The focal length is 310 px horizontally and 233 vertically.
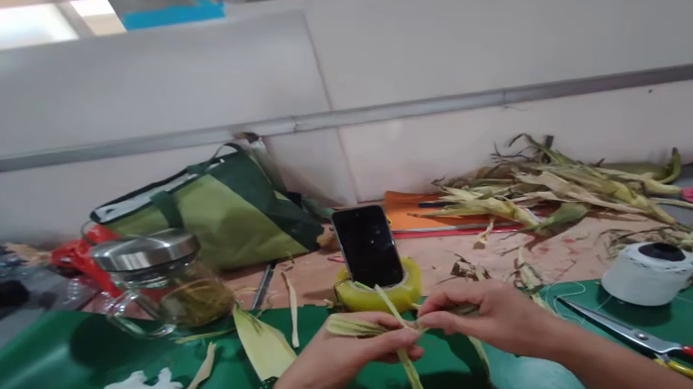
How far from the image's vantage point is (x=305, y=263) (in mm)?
553

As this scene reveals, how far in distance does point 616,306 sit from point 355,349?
348mm

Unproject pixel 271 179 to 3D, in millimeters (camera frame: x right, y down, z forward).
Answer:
(-155, -35, 701)

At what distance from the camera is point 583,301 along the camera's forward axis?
340 mm

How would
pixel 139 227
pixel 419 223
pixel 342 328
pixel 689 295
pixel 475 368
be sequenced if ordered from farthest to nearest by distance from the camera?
pixel 419 223 > pixel 139 227 > pixel 689 295 > pixel 475 368 > pixel 342 328

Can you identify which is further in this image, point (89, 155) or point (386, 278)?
point (89, 155)

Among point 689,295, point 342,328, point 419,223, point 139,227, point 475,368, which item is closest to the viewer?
point 342,328

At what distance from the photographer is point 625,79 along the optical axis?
1.956ft

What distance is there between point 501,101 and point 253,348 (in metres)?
0.672

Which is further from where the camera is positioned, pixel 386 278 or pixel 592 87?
pixel 592 87

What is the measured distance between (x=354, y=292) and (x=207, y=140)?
1.589 ft

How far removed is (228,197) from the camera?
1.657 ft

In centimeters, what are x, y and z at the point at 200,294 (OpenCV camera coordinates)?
(-20.5, 19.0, 43.6)

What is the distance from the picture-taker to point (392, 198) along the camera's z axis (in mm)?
750

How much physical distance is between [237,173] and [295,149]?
17.3 centimetres

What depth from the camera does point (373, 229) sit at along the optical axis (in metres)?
0.420

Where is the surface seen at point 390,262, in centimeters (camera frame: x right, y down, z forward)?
(6.2, 12.5, 41.1)

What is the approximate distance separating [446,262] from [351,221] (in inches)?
7.43

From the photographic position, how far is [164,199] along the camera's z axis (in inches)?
18.13

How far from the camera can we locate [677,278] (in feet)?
0.952

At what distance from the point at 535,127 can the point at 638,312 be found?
511 millimetres

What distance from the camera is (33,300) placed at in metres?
0.625

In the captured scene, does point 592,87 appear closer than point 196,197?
No
